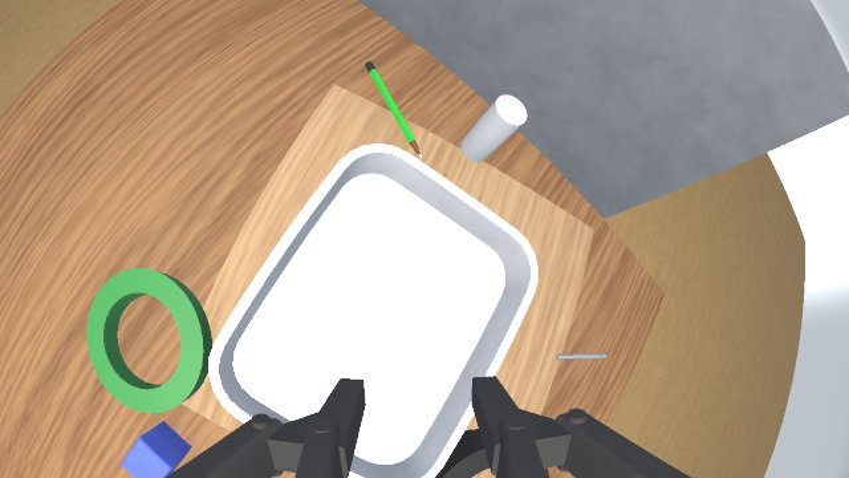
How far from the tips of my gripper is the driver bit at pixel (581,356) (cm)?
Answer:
29.6 centimeters.
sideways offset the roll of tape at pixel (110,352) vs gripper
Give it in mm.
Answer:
250 millimeters to the left.
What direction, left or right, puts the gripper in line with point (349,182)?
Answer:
Left.
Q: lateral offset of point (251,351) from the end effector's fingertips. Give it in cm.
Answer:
13.2 centimeters to the left.
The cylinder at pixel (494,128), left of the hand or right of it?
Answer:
Right.
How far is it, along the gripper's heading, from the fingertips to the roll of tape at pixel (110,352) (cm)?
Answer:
10.0 centimeters.
